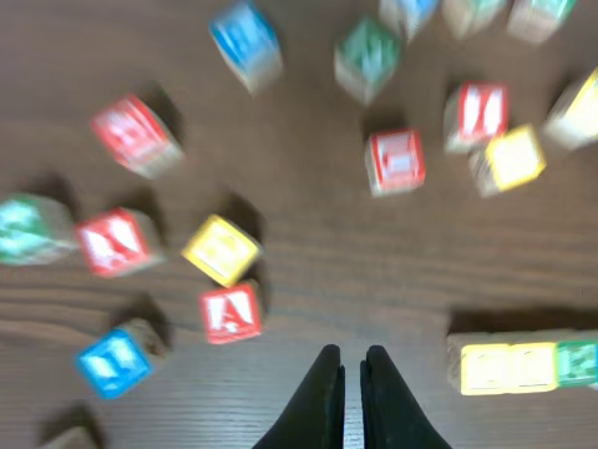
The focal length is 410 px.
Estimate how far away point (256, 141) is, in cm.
27.0
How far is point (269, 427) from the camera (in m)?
0.262
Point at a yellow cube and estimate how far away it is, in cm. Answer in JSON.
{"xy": [221, 251], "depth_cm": 23.5}
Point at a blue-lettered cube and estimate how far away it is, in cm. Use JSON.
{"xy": [125, 357], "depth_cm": 22.7}
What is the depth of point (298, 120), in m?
0.274
